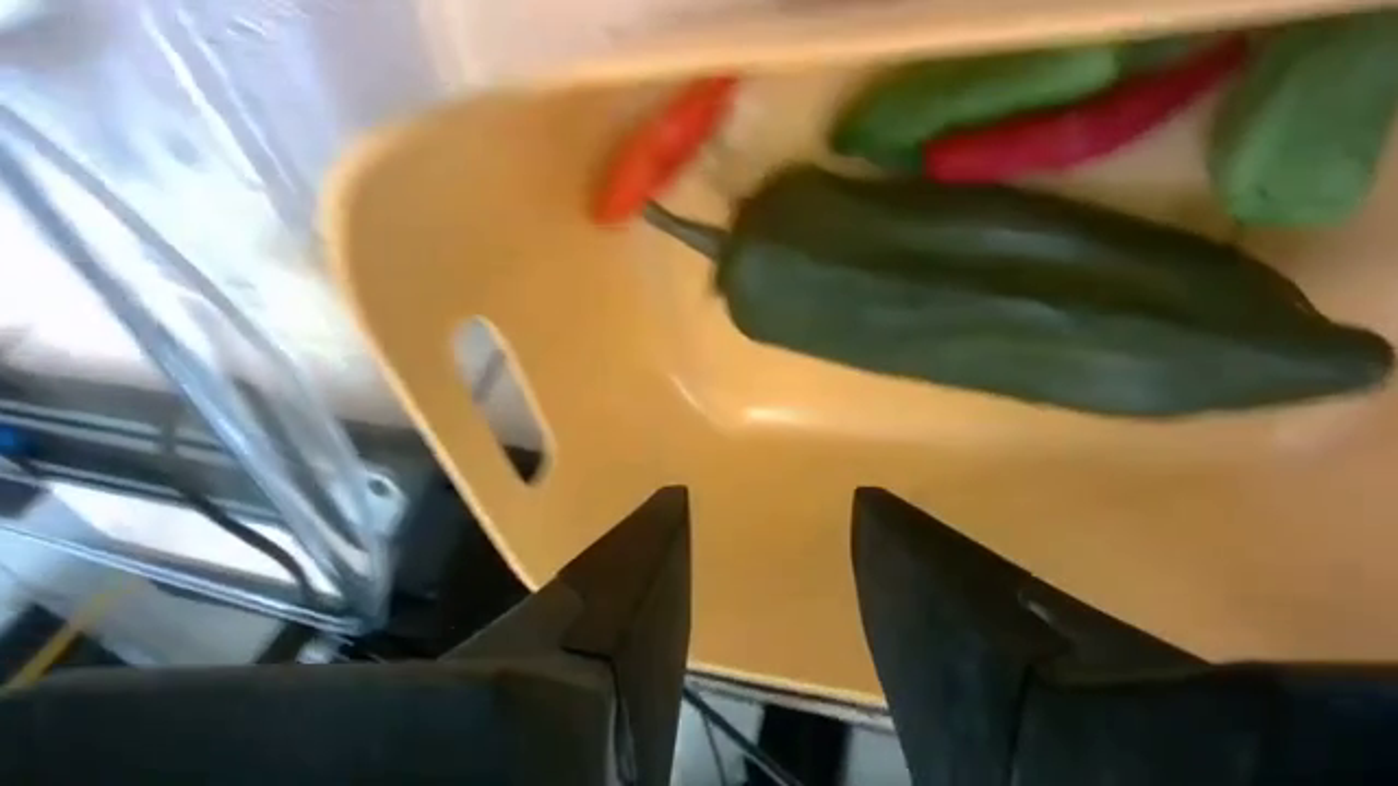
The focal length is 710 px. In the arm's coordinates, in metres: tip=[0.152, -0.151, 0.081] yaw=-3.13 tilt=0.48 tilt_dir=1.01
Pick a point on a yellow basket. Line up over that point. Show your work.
Yellow basket: at (566, 415)
Spot straight below the gripper: (827, 314)
Gap right in the picture ≈ -0.062 m
Gap up in the picture ≈ -0.039 m
Picture right, in the arm's axes = (cos(yaw), sin(yaw)) = (cos(-3.13), sin(-3.13)) = (-1.000, -0.012)
Picture up, in the arm's axes = (-sin(yaw), cos(yaw)) = (0.012, -1.000)
Move = gap right × picture right + gap up × picture up = -0.062 × (-1.000, -0.012) + (-0.039) × (0.012, -1.000) = (0.062, 0.040) m
Goal = tip + move = (0.152, -0.151) + (0.062, 0.040) = (0.214, -0.111) m
Distance to move = √(0.062² + 0.040²) = 0.074 m
Lined up before the move (within 0.02 m)? 0.074 ≥ 0.02, so no
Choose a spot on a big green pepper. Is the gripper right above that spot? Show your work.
Big green pepper: at (1027, 295)
Spot straight below the gripper: (827, 314)
Gap right in the picture ≈ 0.038 m
Gap up in the picture ≈ 0.010 m
Picture right, in the arm's axes = (cos(yaw), sin(yaw)) = (cos(-3.13), sin(-3.13)) = (-1.000, -0.012)
Picture up, in the arm's axes = (-sin(yaw), cos(yaw)) = (0.012, -1.000)
Move = gap right × picture right + gap up × picture up = 0.038 × (-1.000, -0.012) + 0.010 × (0.012, -1.000) = (-0.038, -0.010) m
Goal = tip + move = (0.152, -0.151) + (-0.038, -0.010) = (0.114, -0.161) m
Distance to move = √((-0.038)² + (-0.010)²) = 0.039 m
Lined up (within 0.02 m)? 0.039 ≥ 0.02, so no
